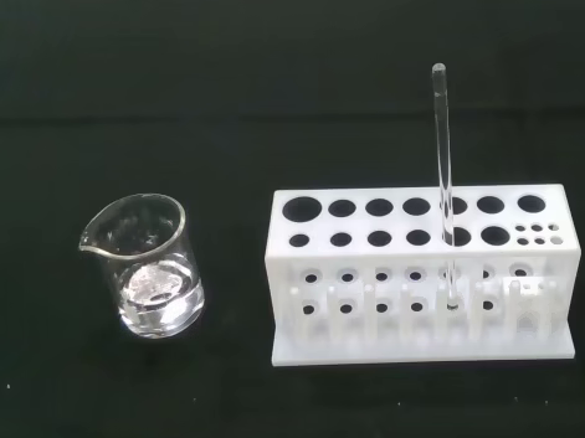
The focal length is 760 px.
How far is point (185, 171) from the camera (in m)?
0.738
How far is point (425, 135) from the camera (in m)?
0.776
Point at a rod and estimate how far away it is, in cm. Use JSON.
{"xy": [441, 148], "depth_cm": 48.4}
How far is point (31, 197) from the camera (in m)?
0.711
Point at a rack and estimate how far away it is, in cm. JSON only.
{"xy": [422, 297], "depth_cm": 61.1}
